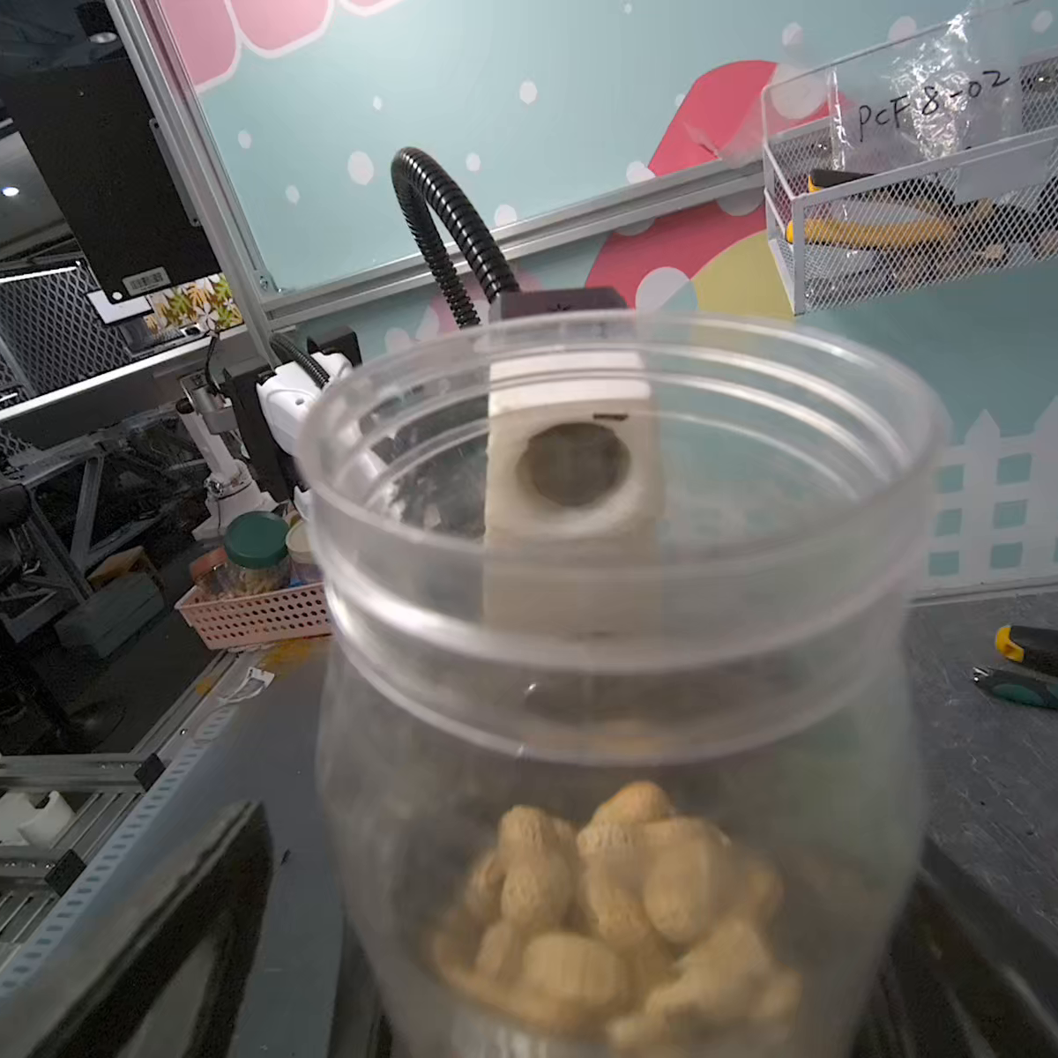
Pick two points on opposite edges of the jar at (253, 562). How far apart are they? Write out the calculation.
True size ~ 10.9 cm
Edge pixels: (253, 511), (253, 594)
Size in the image = 594 - 511 = 83 px
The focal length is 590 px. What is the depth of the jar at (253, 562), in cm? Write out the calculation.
Depth = focal length * true size / size in the image = 590 * 10.9 / 83 = 77.5 cm
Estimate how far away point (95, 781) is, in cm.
70.7
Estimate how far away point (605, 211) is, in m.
0.55
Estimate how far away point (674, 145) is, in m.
0.54
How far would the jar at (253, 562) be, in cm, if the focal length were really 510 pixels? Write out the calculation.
Depth = focal length * true size / size in the image = 510 * 10.9 / 83 = 67.0 cm
